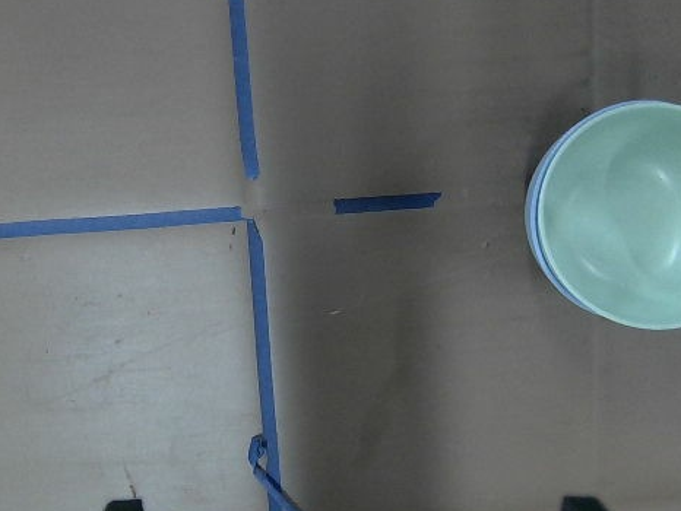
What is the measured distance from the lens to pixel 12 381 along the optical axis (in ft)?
1.516

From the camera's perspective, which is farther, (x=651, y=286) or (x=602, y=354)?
(x=602, y=354)

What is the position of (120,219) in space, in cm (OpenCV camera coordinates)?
(-15.0, -2.4, 45.3)

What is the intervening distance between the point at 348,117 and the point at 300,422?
0.715ft

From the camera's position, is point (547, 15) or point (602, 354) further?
point (602, 354)

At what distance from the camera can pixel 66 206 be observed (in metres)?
0.449

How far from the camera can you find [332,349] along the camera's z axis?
47.9 cm

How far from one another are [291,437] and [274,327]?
82mm

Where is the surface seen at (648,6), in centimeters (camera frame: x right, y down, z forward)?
(20.6, -16.7, 46.4)

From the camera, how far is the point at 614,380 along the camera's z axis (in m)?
0.500

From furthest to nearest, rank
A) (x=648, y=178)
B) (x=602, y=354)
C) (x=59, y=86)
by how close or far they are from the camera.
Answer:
1. (x=602, y=354)
2. (x=648, y=178)
3. (x=59, y=86)

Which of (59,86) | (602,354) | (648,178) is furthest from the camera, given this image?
(602,354)

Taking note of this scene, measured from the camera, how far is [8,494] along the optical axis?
0.473 m

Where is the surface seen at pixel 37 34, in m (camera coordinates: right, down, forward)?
(-0.198, -0.145, 0.432)

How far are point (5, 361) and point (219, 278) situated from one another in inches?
6.34

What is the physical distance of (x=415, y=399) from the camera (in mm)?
489

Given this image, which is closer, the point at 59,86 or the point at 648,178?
the point at 59,86

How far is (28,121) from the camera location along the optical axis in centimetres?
43.9

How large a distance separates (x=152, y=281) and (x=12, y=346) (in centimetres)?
10.8

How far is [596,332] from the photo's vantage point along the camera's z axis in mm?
494

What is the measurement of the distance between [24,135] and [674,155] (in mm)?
427

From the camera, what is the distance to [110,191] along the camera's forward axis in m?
0.450

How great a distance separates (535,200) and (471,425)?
0.174 metres
